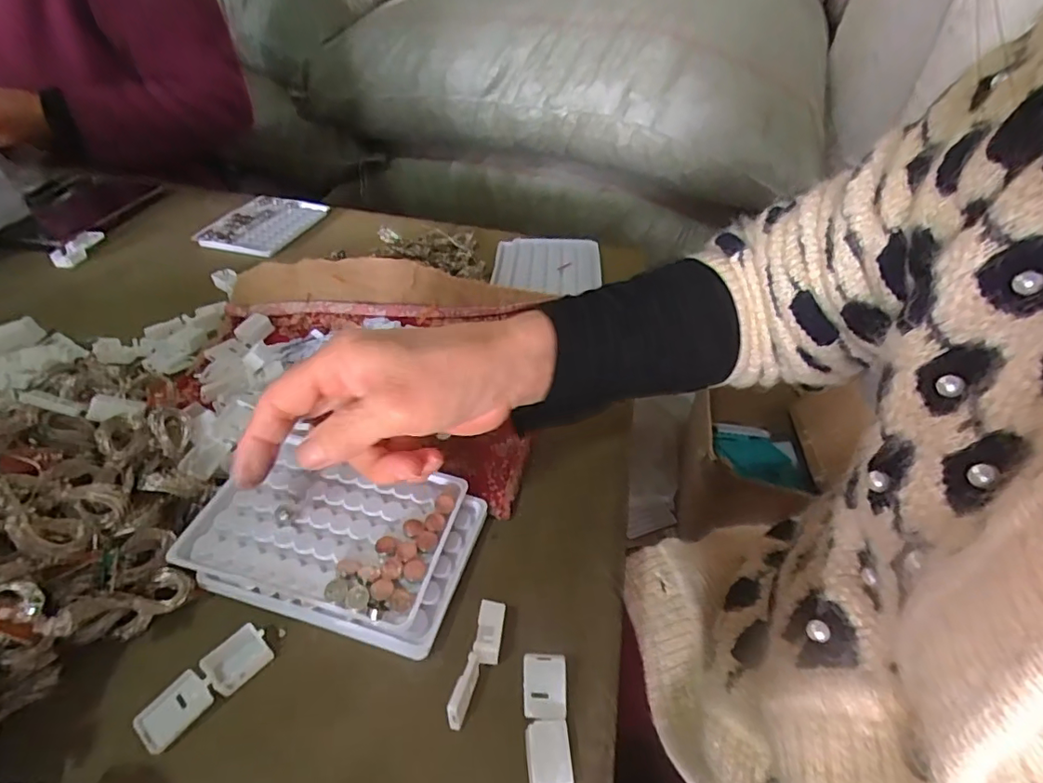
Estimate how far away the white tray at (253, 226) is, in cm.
61.0
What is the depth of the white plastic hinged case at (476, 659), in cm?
24.8
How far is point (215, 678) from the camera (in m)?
0.235
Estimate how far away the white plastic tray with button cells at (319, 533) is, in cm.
29.1
